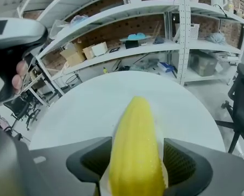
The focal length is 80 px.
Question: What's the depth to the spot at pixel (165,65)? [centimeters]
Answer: about 98.6 centimeters

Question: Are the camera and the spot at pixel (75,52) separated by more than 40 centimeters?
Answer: yes

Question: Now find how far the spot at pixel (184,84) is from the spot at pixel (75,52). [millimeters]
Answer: about 1476 millimeters

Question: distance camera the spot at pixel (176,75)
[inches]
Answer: about 34.7 inches

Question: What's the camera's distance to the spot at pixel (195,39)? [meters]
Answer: about 0.614 meters

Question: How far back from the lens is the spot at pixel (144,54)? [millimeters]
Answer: about 1165 millimeters

